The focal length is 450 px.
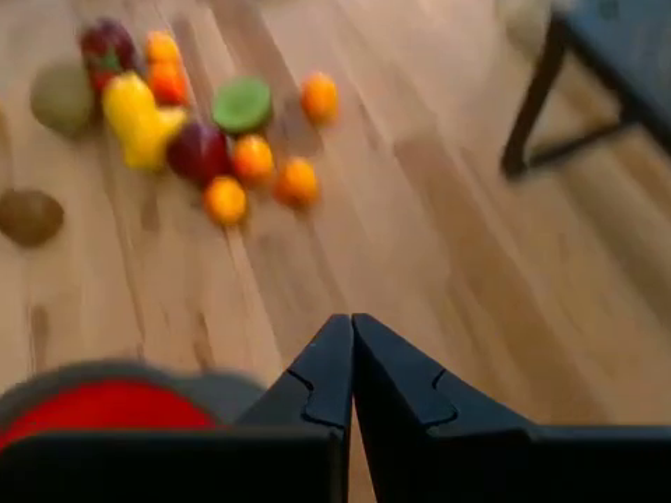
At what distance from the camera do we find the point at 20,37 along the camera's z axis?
1.579ft

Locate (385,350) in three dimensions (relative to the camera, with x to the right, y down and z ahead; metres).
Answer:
(0.009, 0.018, 0.083)

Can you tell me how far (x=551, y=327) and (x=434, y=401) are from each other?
0.253 metres

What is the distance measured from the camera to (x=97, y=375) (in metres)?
0.291

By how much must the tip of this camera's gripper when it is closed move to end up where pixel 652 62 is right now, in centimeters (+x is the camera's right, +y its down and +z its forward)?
(12.1, -9.4, 7.6)

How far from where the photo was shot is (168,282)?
33.5cm

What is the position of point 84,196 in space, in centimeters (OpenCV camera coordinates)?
(-21.7, -4.8, 38.0)

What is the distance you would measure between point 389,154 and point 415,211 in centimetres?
5.4

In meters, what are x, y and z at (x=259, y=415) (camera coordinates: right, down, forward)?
(-0.010, 0.022, 0.060)

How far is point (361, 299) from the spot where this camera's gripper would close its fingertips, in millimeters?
201

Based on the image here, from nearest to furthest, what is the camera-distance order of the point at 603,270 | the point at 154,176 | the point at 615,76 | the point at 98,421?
the point at 615,76
the point at 98,421
the point at 603,270
the point at 154,176

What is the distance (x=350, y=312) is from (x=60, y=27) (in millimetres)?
457

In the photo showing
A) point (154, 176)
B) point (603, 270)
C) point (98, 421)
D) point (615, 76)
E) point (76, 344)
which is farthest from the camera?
point (154, 176)

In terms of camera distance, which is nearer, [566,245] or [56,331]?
[566,245]

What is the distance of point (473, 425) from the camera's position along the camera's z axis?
0.057 metres

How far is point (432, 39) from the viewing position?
392 mm

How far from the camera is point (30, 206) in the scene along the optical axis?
35.2 cm

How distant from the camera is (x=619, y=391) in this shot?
26.7 centimetres

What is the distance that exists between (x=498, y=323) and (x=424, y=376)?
0.780 ft

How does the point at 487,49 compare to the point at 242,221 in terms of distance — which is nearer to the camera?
the point at 242,221

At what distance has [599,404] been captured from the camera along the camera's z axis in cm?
26.6

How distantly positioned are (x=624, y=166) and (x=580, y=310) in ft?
0.367

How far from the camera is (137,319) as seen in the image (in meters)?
0.327

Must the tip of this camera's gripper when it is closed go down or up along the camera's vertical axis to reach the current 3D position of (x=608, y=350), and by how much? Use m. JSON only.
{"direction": "down", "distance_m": 0.040}

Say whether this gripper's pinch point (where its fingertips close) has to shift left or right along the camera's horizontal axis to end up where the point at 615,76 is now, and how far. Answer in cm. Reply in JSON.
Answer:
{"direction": "right", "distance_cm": 10.9}

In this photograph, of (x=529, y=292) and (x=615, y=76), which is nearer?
(x=615, y=76)

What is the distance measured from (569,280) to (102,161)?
383mm
